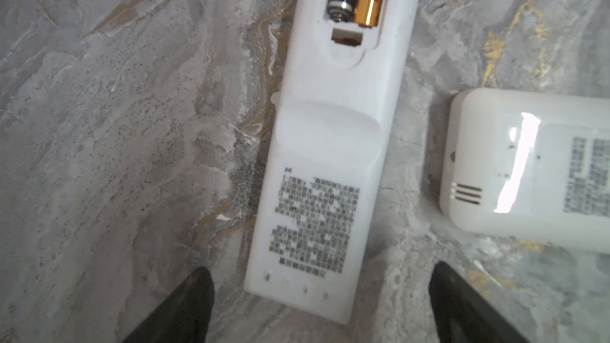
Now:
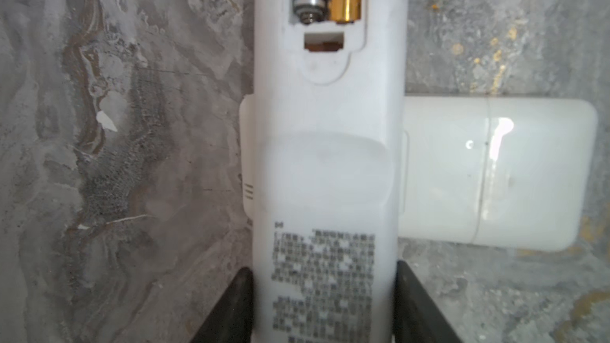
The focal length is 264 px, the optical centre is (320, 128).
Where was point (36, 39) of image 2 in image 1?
[221, 12]
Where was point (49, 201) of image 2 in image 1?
[188, 185]
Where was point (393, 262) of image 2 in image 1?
moved
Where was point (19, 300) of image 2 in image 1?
[117, 298]
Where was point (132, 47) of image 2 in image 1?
hidden
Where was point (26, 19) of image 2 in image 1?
out of view
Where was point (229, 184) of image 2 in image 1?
[415, 184]
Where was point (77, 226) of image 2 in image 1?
[216, 216]
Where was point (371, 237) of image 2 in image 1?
moved
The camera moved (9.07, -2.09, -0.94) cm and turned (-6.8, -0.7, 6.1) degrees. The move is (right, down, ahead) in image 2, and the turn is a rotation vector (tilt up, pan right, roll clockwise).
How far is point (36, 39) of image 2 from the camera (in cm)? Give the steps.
Match in image 1: (221, 12)
Lens distortion: small, but non-square pixels can throw off triangulation
Depth by eye ≈ 13.4 cm
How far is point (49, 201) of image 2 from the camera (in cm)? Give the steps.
Match in image 1: (188, 185)
Lens distortion: small
Without the rotation = (188, 185) rotated by (6.8, 0.7, -6.1) degrees = (200, 166)
Disparity in x = 200 - 49 = 151 px
Pixels from centre = 200 - 320 = -120 px
Depth = (focal length · move right - pixels from centre · move ahead) / disparity = (264 · 9.07 - (-120) · (-0.94)) / 151 = (2394.48 - 112.8) / 151 = 2281.68 / 151 = 15.1 cm
